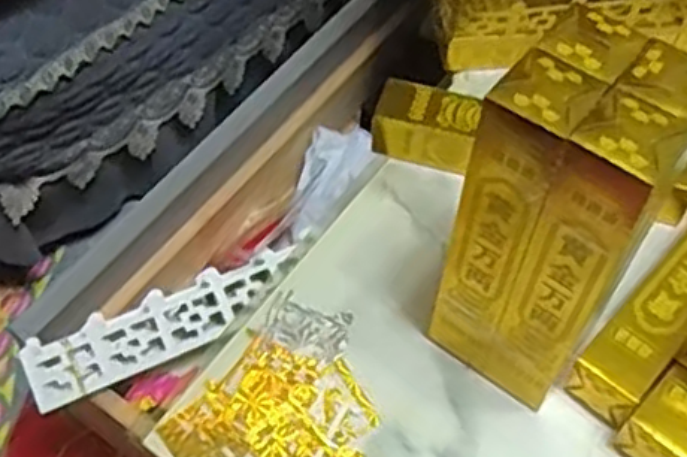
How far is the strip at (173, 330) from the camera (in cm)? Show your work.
Edge pixels: (18, 358), (296, 248)
Real span ≈ 23.1 cm
Apparent span = √((296 - 18)² + (358 - 248)²) = 299 px
Focal length ≈ 880 px
Depth = focal length · real span / apparent span = 880 · 23.1 / 299 = 68.0 cm
